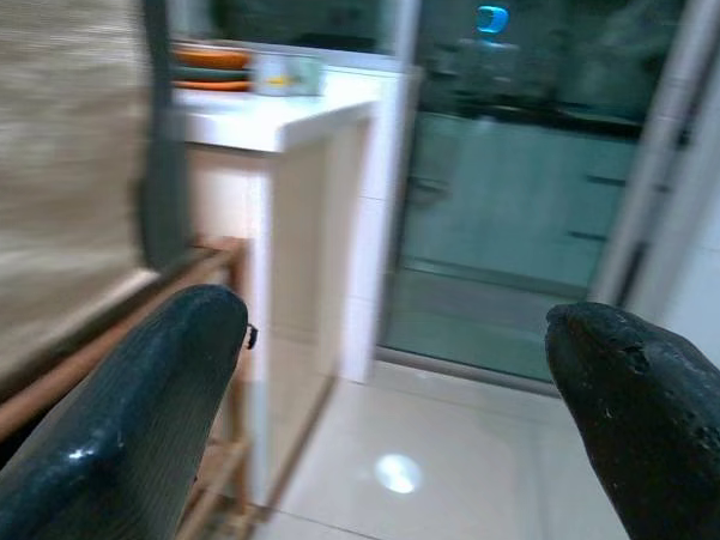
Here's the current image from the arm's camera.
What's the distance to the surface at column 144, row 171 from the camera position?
47.2 cm
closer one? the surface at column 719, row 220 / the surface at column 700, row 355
the surface at column 700, row 355
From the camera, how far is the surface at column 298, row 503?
101.9 cm
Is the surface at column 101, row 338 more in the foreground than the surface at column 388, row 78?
yes
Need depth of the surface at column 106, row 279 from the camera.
45.1 cm
